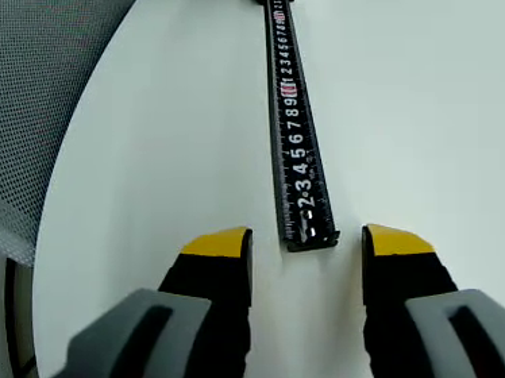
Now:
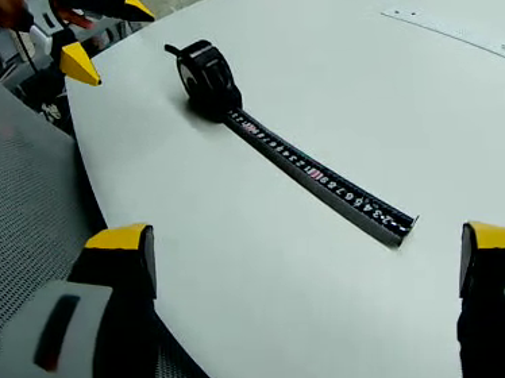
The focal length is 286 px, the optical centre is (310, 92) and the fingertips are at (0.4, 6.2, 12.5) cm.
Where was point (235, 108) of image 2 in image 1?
out of view
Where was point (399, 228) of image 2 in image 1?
[309, 229]
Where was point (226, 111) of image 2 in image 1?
out of view
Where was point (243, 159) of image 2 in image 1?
[249, 46]
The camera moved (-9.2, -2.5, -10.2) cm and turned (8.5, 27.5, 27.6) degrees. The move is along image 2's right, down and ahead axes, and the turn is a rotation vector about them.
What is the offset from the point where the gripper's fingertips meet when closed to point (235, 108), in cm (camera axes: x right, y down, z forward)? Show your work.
Same point in image 1: out of view, so can't triangulate
Estimated depth ≈ 34.3 cm
Right of the camera ≈ -9.2 cm
Down from the camera ≈ 2.0 cm
Offset = (right, down, depth) - fingertips = (-9.2, 2.0, 34.3) - (0.4, 6.2, 12.5) = (-9.6, -4.2, 21.8) cm
Between the fingers? no
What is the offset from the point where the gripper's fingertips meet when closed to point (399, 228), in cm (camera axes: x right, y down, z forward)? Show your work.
Same point in image 1: (309, 229)
Lens distortion: noticeable, but triangulation still works here
With the camera's turn undone = (309, 229) rotated by (-8.5, -27.5, -27.6) degrees = (250, 313)
Parallax in x = 250 - 399 = -149 px
Pixels from centre = 250 - 310 = -60 px
Depth = (focal length * move right - pixels from centre * move ahead) / parallax = (286 * (-9.2) - (-60) * (-10.2)) / (-149) = (-2631.2 - 612) / (-149) = -3243.2 / (-149) = 21.8 cm
Right of the camera ≈ 7.6 cm
Down from the camera ≈ 11.8 cm
Offset = (right, down, depth) - fingertips = (7.6, 11.8, 21.8) - (0.4, 6.2, 12.5) = (7.2, 5.6, 9.3) cm
Between the fingers? no
